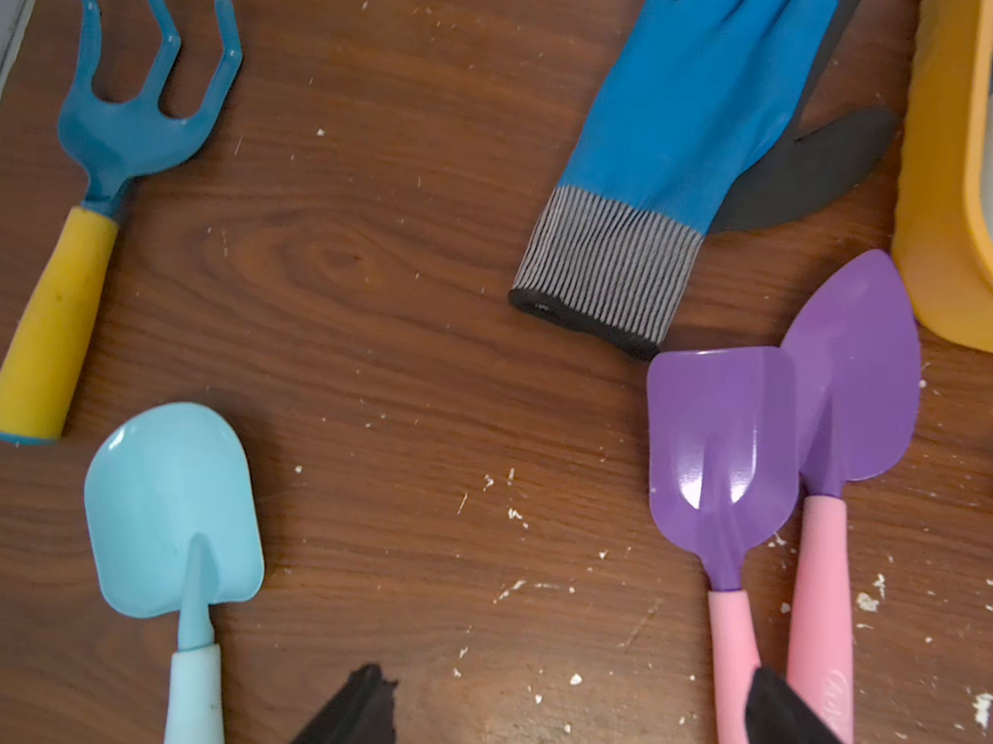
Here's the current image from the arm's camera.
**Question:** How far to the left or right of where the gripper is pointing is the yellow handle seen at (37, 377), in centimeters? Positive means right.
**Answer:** -23.3

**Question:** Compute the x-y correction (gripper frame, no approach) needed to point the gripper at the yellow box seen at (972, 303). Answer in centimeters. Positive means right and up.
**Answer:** +17.3, +2.4

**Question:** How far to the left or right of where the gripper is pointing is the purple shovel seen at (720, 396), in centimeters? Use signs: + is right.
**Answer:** +7.1

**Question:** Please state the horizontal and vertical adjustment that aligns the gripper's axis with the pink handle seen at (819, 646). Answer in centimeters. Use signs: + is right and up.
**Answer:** +10.6, -9.2

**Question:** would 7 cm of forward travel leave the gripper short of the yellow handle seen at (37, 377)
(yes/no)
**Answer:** yes

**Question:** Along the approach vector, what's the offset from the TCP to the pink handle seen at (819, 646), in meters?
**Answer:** 0.077

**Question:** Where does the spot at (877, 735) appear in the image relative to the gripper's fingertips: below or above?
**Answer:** below

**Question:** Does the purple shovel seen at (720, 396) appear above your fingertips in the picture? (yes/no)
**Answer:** yes

